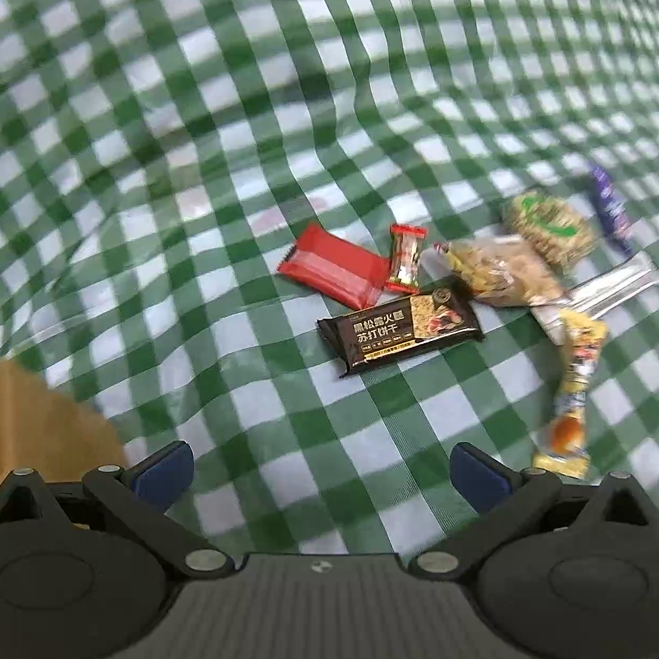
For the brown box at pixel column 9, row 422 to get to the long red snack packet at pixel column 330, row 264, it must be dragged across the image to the right.
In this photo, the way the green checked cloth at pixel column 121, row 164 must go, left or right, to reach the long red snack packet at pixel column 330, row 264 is right.
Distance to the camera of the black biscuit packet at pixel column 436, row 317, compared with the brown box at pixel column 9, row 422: farther.
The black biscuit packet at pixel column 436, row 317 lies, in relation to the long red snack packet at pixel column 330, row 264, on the right side of it in the image.
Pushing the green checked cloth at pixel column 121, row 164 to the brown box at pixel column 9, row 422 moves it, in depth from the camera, closer
